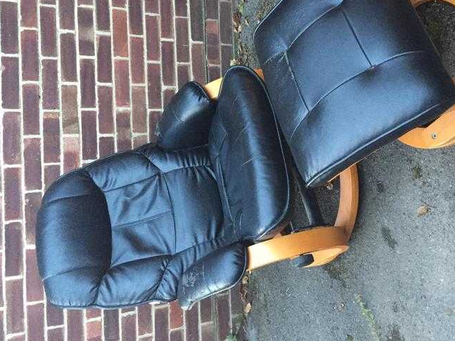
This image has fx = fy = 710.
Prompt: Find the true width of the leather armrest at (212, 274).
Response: 0.12 m.

